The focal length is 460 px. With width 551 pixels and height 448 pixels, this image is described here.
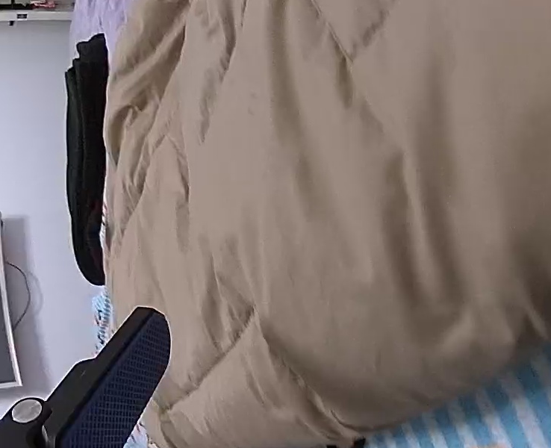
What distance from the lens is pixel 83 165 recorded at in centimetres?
82.4

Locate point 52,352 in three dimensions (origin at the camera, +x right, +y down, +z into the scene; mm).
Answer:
(-929, 530, 1681)

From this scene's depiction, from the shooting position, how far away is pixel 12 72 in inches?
75.83

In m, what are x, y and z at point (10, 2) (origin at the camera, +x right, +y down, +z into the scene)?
(-1.460, -1.088, 1.928)

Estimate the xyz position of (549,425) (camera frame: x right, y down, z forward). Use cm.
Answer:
(8.5, 6.9, 11.9)

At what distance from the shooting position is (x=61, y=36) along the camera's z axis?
6.919 ft

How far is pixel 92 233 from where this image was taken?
0.864m

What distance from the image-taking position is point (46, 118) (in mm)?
1990

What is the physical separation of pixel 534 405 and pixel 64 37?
254.9cm

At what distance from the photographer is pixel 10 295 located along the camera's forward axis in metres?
1.682

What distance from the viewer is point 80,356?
67.56 inches

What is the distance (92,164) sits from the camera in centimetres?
83.0

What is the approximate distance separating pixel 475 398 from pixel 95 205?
0.826m

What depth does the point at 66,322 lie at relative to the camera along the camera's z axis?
1.754 meters
